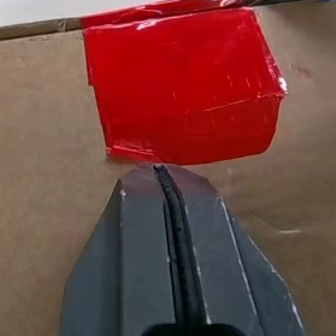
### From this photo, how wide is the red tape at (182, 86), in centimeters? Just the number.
4.8

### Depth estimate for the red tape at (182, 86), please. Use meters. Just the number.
0.117

